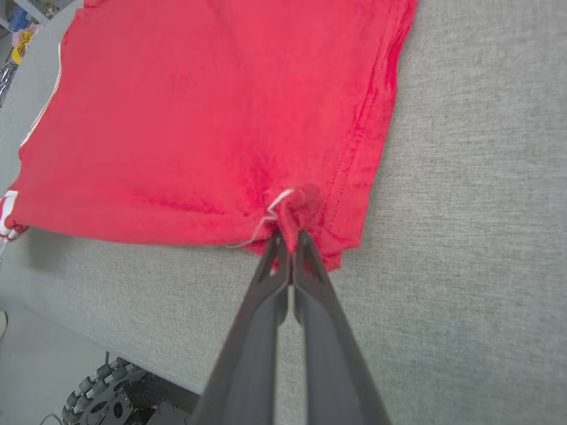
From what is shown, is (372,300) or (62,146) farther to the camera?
(62,146)

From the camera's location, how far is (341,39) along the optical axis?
17.1cm

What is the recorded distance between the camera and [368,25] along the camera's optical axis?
0.543 ft

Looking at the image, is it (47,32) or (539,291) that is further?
(47,32)

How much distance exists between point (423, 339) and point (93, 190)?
0.260 m

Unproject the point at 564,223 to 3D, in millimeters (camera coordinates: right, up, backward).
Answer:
(116, -5, -117)

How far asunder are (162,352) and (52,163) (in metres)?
0.234

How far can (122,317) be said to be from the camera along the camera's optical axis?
9.64 inches

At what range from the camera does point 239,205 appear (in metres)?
0.174

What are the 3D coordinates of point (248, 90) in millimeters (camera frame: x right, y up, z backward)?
(-23, 82, -194)

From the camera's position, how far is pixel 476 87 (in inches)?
5.46

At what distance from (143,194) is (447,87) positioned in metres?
0.206

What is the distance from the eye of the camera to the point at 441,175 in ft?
0.460

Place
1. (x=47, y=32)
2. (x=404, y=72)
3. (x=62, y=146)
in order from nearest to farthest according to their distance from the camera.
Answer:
(x=404, y=72)
(x=62, y=146)
(x=47, y=32)

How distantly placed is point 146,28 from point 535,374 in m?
0.380

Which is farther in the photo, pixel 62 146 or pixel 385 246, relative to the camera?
pixel 62 146

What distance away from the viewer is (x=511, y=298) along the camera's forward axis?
122mm

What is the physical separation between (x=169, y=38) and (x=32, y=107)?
299mm

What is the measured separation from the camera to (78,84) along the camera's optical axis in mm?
320

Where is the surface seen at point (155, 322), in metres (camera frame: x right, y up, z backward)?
(-0.101, -0.086, -0.224)

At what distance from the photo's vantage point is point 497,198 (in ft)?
0.423

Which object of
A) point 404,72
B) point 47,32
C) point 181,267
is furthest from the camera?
point 47,32

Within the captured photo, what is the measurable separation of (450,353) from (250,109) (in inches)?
6.85
